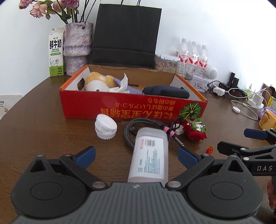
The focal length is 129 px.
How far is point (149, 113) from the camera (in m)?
0.269
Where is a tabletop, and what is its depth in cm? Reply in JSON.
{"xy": [43, 124], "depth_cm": 23.3}
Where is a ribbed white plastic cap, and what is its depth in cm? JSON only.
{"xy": [105, 126], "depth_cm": 21.2}
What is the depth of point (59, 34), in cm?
40.3
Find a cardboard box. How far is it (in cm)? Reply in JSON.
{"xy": [131, 107], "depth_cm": 25.6}
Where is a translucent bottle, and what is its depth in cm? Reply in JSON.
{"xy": [149, 155], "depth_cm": 13.2}
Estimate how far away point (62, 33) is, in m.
0.405
